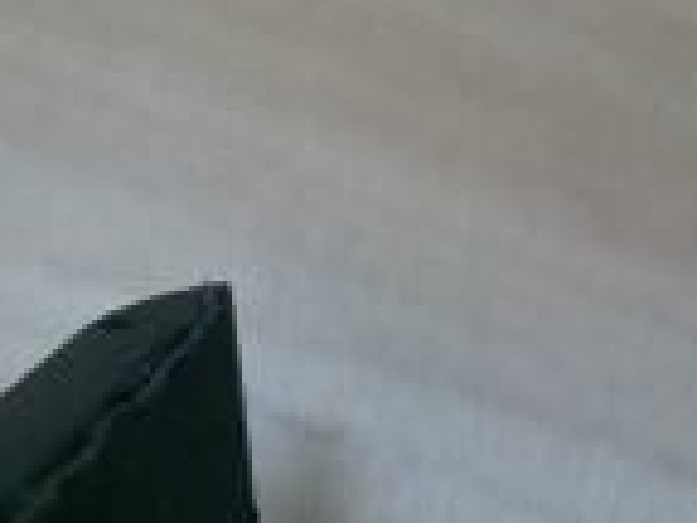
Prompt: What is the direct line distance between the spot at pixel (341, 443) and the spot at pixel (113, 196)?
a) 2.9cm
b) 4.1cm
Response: b

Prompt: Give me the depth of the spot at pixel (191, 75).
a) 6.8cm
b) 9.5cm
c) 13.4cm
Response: c

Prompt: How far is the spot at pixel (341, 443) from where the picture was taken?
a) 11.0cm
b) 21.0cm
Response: a

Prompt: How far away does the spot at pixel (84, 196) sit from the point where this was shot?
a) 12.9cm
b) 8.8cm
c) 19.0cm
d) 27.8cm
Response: a

